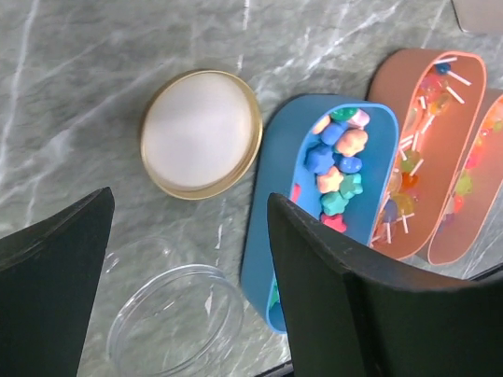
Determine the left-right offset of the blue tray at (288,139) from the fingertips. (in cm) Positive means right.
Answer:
+6.1
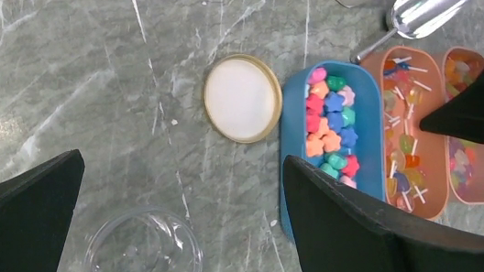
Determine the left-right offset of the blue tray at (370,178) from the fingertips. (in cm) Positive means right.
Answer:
+18.3
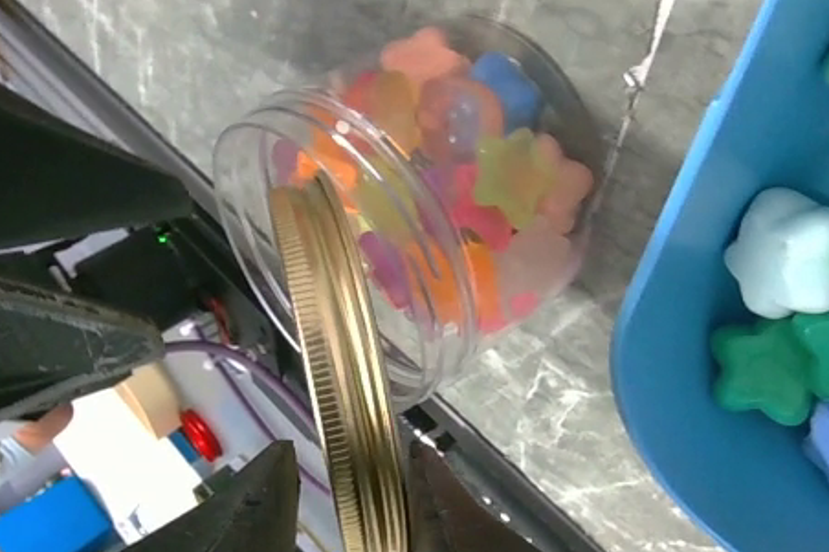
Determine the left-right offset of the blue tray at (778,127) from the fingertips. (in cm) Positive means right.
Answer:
+6.8
